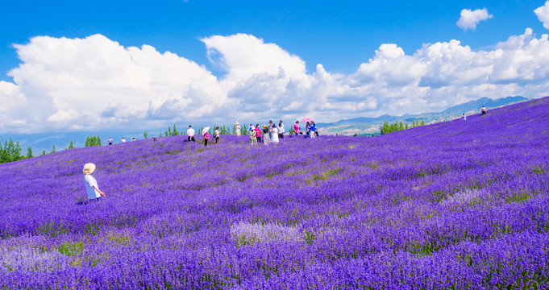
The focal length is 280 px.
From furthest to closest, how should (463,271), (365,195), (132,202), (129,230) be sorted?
(132,202)
(365,195)
(129,230)
(463,271)

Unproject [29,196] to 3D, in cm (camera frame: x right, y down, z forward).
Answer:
(-855, 179, 967)

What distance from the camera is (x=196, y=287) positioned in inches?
94.3

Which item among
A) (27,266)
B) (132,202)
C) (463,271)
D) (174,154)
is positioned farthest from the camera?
(174,154)

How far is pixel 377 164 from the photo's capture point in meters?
8.39

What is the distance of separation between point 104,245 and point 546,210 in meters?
5.20

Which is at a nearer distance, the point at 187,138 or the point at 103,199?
the point at 103,199

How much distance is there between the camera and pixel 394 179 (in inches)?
256

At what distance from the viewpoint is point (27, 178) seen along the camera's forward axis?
1589cm

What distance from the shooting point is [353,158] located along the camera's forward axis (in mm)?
9844

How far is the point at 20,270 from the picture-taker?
274cm

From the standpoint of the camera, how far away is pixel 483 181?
4.86 meters

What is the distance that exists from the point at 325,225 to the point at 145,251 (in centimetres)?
213

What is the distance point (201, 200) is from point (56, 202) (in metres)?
4.60

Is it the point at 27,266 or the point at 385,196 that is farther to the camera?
the point at 385,196

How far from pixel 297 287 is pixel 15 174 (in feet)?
78.5

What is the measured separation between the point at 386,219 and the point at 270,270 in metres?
1.73

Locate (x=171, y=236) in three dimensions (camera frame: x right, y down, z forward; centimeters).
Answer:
(-138, 123, 372)

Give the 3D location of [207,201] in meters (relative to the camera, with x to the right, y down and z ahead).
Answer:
(-1.37, 1.16, 5.66)

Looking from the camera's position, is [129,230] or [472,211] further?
[129,230]

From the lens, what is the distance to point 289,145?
16.9m

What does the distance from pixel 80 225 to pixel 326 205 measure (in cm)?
431

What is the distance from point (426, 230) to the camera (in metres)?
2.90
